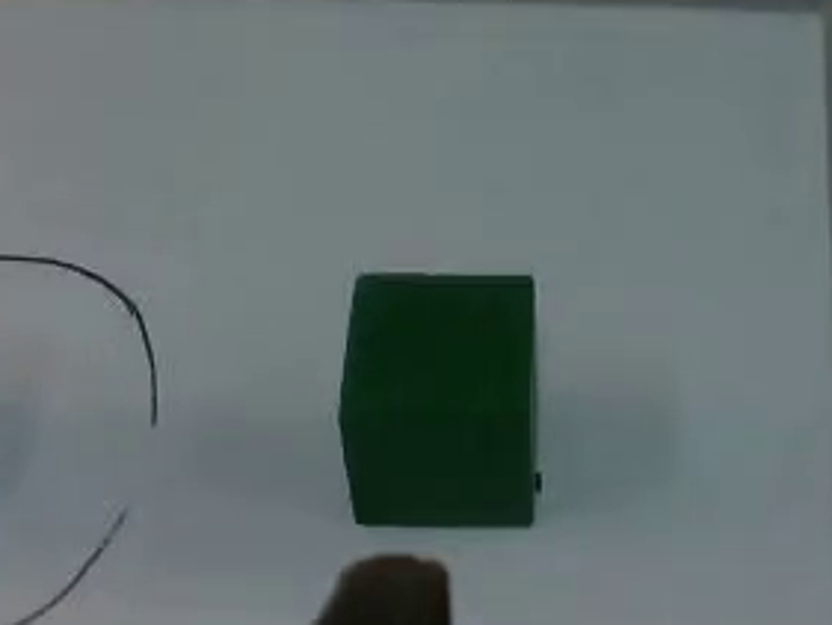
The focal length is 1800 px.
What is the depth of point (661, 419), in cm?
51.0
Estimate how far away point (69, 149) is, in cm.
60.1
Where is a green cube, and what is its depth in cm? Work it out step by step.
Pixel: (442, 345)
Edge pixels: (438, 276), (438, 525)
Size in pixels = 525 - 276 = 249 px
Physical size: about 6.7 cm
Depth = focal length * physical size / size in pixels = 1800 * 6.7 / 249 = 48.4 cm
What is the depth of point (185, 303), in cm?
54.9
